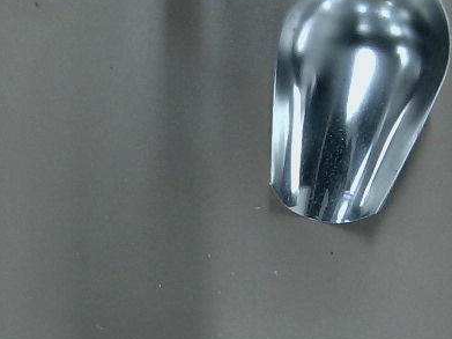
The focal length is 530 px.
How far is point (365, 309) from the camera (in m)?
0.343
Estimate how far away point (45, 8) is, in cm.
35.1
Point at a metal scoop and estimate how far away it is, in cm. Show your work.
Position in the image: (363, 51)
Edges: (275, 83), (433, 102)
Size in the image = √((433 - 275)² + (102 - 83)²) = 159 px
True size ≈ 9.2 cm
Distance from the camera = focal length · true size / size in the image = 530 · 9.2 / 159 = 30.7 cm
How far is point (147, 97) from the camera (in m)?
0.348
